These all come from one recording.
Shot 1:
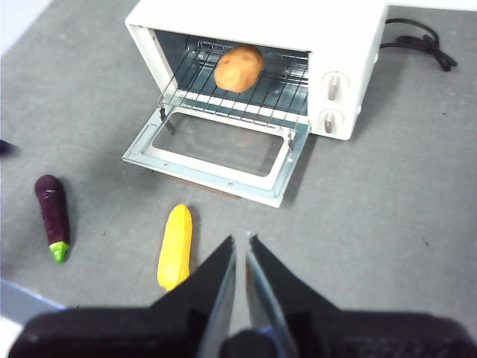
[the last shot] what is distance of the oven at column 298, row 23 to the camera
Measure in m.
0.452
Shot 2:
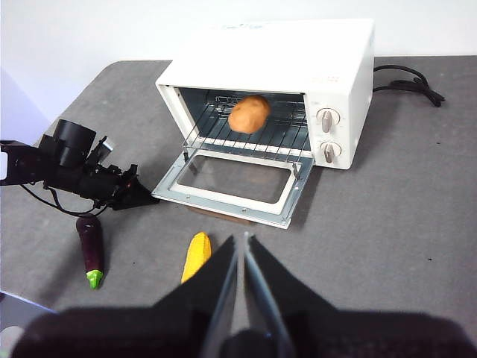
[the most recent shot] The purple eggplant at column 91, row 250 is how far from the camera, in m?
0.642
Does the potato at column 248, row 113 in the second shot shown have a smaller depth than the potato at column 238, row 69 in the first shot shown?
No
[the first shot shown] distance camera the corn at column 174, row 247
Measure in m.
0.499
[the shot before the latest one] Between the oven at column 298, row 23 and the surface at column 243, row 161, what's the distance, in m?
0.247
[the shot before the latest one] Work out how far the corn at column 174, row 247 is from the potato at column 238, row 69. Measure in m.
0.289
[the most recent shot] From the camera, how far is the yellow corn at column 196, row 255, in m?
0.573
